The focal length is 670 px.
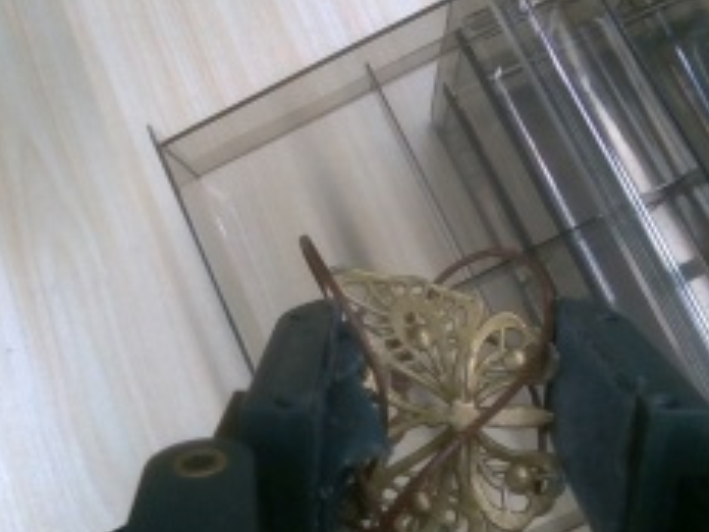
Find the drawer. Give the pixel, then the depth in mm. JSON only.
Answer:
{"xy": [273, 200], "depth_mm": 281}

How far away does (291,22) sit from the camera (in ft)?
0.98

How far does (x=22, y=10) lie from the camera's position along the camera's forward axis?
307mm

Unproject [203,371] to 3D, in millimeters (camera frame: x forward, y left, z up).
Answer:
(266, 60, -42)

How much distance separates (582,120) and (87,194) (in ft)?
0.68

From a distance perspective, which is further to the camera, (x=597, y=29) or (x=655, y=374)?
(x=597, y=29)

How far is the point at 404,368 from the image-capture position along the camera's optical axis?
9.4 centimetres

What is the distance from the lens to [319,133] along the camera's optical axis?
0.29 metres

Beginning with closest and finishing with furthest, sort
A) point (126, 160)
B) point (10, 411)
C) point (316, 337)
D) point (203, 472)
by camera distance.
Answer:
point (203, 472) → point (316, 337) → point (10, 411) → point (126, 160)

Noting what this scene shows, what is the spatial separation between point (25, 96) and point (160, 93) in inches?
2.31

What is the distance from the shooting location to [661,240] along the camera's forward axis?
16.1 centimetres

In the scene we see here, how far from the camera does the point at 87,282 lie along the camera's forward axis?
0.908ft

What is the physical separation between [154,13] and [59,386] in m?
0.17

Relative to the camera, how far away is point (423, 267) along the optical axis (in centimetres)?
27.1

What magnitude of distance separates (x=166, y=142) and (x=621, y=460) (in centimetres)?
24.1

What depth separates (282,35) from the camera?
0.977ft

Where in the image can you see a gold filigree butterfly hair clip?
(450, 405)

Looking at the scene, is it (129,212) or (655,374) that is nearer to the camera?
(655,374)

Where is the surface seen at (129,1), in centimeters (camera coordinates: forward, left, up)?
(30.6, 9.9, 11.7)
